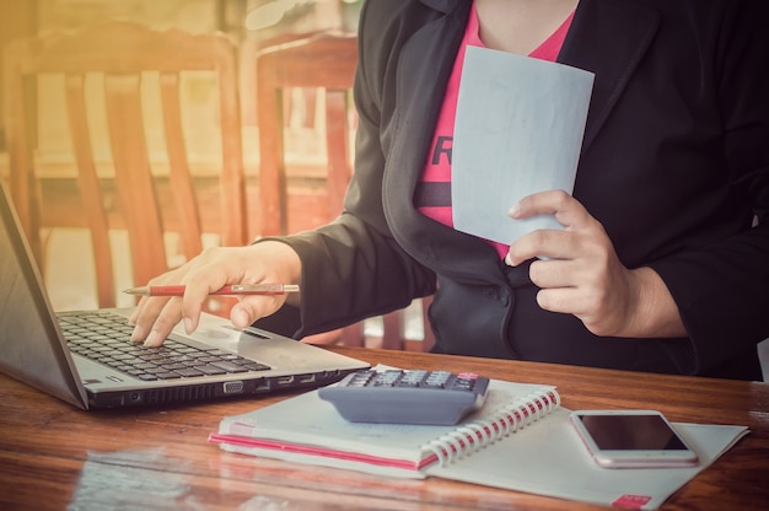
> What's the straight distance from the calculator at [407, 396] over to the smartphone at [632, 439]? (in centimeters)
15.8
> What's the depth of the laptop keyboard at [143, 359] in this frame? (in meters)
1.177
